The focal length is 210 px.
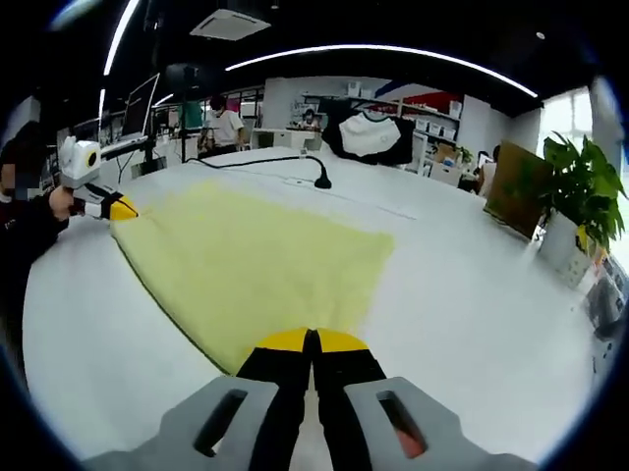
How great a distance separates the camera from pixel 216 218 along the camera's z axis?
0.261 m

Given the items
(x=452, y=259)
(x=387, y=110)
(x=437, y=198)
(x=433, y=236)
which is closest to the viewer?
(x=452, y=259)

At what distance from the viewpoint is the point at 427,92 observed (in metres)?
3.475

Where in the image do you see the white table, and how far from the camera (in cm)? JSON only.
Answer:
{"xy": [473, 324], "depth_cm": 13.8}

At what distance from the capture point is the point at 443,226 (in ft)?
1.088

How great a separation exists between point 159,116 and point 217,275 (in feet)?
22.715

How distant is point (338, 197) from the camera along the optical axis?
385 millimetres

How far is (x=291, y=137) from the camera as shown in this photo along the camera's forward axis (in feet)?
10.374

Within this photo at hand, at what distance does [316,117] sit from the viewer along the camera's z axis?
4008 millimetres

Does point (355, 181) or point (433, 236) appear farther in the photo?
point (355, 181)

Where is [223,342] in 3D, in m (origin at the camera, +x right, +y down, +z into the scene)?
(-0.058, 0.071, 0.113)

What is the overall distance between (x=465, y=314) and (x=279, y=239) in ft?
0.704

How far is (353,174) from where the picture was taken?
0.599 m

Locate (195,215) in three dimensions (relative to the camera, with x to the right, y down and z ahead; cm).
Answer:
(-16.9, -2.8, 26.4)

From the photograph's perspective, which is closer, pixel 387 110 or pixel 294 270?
pixel 294 270

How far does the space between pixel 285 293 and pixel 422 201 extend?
426 mm

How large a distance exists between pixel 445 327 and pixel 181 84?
89.15 inches

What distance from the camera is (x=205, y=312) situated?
13.1 centimetres
